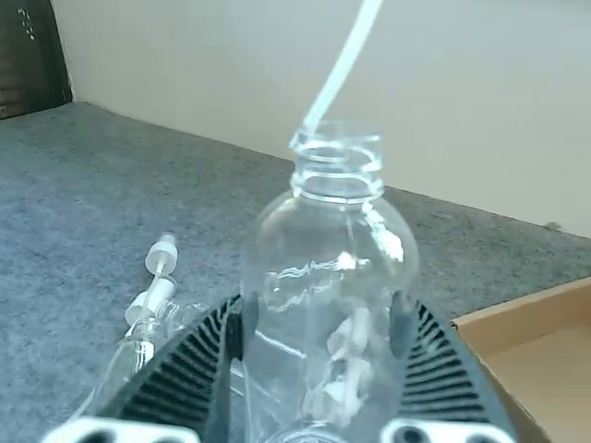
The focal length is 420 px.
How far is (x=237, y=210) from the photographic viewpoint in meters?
0.432

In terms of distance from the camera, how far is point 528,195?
0.428m

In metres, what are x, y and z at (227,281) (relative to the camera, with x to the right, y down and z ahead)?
(-0.064, 0.047, 0.335)

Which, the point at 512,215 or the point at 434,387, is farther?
the point at 512,215

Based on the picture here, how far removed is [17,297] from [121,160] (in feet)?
0.846

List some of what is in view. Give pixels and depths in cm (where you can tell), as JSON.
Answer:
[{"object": "cardboard box", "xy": [526, 361], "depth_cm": 27.8}, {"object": "tube", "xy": [337, 69], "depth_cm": 46.7}, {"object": "upright clear bottle", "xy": [328, 278]}]

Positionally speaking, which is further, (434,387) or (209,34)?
(209,34)

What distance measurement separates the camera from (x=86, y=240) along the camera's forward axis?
374mm

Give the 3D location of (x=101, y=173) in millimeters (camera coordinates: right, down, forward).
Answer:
(-242, -58, 491)

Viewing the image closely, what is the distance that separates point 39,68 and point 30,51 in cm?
2.8

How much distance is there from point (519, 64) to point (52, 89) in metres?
0.698

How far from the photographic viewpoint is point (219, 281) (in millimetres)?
334

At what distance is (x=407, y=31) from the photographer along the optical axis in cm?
41.4

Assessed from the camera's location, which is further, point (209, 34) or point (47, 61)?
point (47, 61)

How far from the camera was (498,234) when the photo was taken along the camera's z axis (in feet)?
1.360

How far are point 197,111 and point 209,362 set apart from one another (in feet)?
1.799

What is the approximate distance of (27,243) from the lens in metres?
0.365

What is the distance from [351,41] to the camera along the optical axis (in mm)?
445
